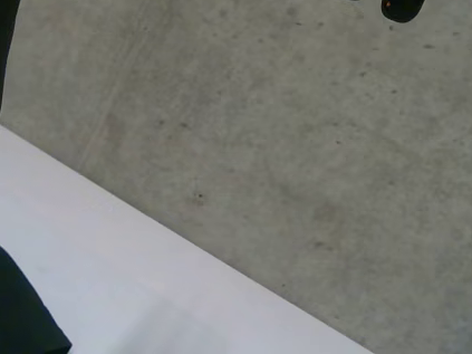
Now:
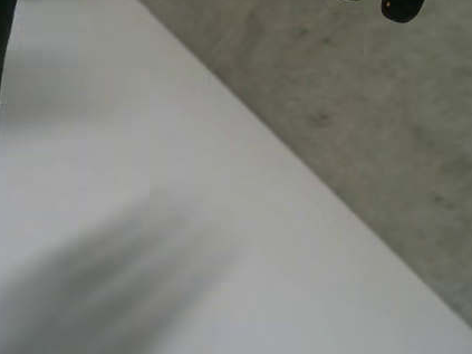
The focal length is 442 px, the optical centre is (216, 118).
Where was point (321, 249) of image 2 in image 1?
[220, 331]
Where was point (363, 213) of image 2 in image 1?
[259, 277]
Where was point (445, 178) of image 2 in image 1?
[318, 224]
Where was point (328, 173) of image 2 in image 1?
[218, 247]
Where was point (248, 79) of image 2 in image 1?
[122, 176]
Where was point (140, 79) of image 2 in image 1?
[3, 210]
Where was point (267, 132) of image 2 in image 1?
[151, 223]
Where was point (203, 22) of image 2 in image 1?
[66, 131]
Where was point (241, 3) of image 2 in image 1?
[98, 106]
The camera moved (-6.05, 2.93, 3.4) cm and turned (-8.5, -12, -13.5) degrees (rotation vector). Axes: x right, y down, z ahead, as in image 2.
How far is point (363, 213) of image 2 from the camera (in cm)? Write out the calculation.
In image 1: (259, 277)
Lens distortion: small
Corrected for the turn = (259, 277) rotated by (8.5, 12, 13.5) degrees = (320, 227)
Shift in x = 320 − 363 = -43 px
Pixels from centre = 320 − 216 = 104 px
Depth = (focal length × move right − pixels from centre × move ahead) ÷ shift = (442 × (-6.05) − 104 × 3.4) ÷ (-43) = (-2674.1 − 353.6) ÷ (-43) = -3027.7 ÷ (-43) = 70.4 cm
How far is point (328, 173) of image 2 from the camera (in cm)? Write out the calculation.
In image 1: (218, 247)
Lens distortion: small
Corrected for the turn = (218, 247) rotated by (8.5, 12, 13.5) degrees = (287, 188)
Shift in x = 287 − 328 = -41 px
Pixels from centre = 287 − 216 = 71 px
Depth = (focal length × move right − pixels from centre × move ahead) ÷ shift = (442 × (-6.05) − 71 × 3.4) ÷ (-41) = (-2674.1 − 241.4) ÷ (-41) = -2915.5 ÷ (-41) = 71.1 cm
